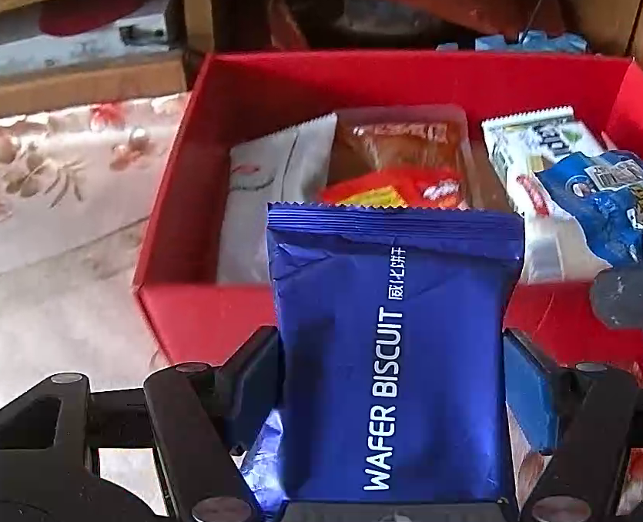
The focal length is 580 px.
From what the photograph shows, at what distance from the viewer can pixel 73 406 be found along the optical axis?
3.44 inches

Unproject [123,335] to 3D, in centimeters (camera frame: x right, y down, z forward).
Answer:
(-10.5, 4.0, 29.0)

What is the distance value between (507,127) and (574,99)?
0.090 m

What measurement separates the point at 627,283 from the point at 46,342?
0.277 m

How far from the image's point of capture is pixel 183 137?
0.937 ft

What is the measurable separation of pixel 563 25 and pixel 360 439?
0.574 metres

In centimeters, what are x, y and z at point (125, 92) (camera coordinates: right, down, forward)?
(-14.2, -11.6, 38.1)

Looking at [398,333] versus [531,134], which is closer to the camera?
[398,333]

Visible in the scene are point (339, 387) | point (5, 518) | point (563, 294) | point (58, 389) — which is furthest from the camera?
point (563, 294)

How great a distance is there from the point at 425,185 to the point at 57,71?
0.281m

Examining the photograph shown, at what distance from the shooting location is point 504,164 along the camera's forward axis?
287mm

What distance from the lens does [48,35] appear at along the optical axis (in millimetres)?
388

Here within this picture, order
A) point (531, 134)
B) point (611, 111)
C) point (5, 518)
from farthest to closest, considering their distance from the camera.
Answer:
point (611, 111), point (531, 134), point (5, 518)

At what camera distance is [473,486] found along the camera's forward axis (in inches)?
4.95

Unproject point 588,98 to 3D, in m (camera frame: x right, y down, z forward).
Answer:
(0.181, -0.110, 0.351)

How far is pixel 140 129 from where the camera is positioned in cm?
39.7

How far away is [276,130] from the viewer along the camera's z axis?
375 millimetres

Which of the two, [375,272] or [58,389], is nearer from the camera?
[58,389]

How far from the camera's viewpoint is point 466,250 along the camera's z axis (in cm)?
15.5

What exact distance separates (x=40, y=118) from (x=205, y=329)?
25.4 cm

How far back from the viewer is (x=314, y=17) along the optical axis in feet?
1.545

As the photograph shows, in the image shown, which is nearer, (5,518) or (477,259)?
(5,518)

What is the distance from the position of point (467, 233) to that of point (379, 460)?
2.63 inches
